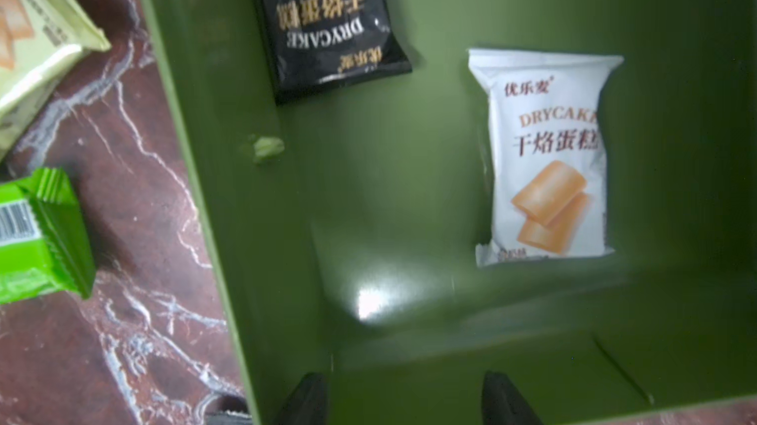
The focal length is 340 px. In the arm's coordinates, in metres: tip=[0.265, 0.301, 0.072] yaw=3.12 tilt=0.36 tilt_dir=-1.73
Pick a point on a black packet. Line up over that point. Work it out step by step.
Black packet: pixel (326, 23)
Where the gripper would land: (399, 305)
Gap right in the picture: about -0.027 m
Gap up in the picture: about 0.105 m
Picture right, in the arm's axes = (cos(yaw), sin(yaw)) = (cos(3.12), sin(3.12)) = (-1.000, 0.022)
Picture up, in the arm's axes = (-sin(yaw), cos(yaw)) = (-0.022, -1.000)
Move = gap right * picture right + gap up * picture up = -0.027 * (-1.000, 0.022) + 0.105 * (-0.022, -1.000) = (0.025, -0.106) m
Goal = tip + move = (0.265, 0.301) + (0.025, -0.106) = (0.290, 0.195) m
Length of the move = sqrt(0.025^2 + (-0.106)^2) = 0.109 m
Lined up already (within 0.02 m)? 0.109 >= 0.02, so no
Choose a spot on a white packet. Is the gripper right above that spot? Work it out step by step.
White packet: pixel (549, 208)
Where the gripper would land: (399, 305)
Gap right in the picture: about 0.054 m
Gap up in the picture: about 0.044 m
Picture right, in the arm's axes = (cos(yaw), sin(yaw)) = (cos(3.12), sin(3.12)) = (-1.000, 0.022)
Picture up, in the arm's axes = (-sin(yaw), cos(yaw)) = (-0.022, -1.000)
Move = gap right * picture right + gap up * picture up = 0.054 * (-1.000, 0.022) + 0.044 * (-0.022, -1.000) = (-0.055, -0.043) m
Goal = tip + move = (0.265, 0.301) + (-0.055, -0.043) = (0.210, 0.258) m
Length of the move = sqrt((-0.055)^2 + (-0.043)^2) = 0.070 m
Lined up (within 0.02 m)? 0.070 >= 0.02, so no
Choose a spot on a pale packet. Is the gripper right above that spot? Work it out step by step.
Pale packet: pixel (14, 32)
Where the gripper would land: (399, 305)
Gap right in the picture: about -0.138 m
Gap up in the picture: about 0.101 m
Picture right, in the arm's axes = (cos(yaw), sin(yaw)) = (cos(3.12), sin(3.12)) = (-1.000, 0.022)
Picture up, in the arm's axes = (-sin(yaw), cos(yaw)) = (-0.022, -1.000)
Move = gap right * picture right + gap up * picture up = -0.138 * (-1.000, 0.022) + 0.101 * (-0.022, -1.000) = (0.136, -0.104) m
Goal = tip + move = (0.265, 0.301) + (0.136, -0.104) = (0.401, 0.197) m
Length of the move = sqrt(0.136^2 + (-0.104)^2) = 0.171 m
Lined up (within 0.02 m)? 0.171 >= 0.02, so no
